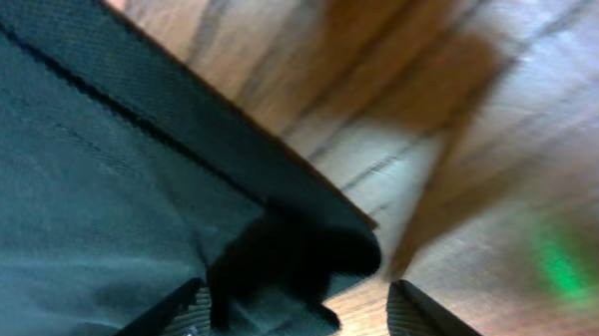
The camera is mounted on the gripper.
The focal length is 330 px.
**Question:** what is distance of the black garment @ (135, 175) to the camera
Reply in plain English.
**Answer:** Seen from the camera, the black garment @ (135, 175) lies at a depth of 7.7cm.

**Question:** sideways + vertical offset from gripper axis to the black garment @ (135, 175)
Reply in plain English.
**Answer:** The gripper is lined up with the black garment @ (135, 175) once it moves 3.8cm left and 4.0cm up.

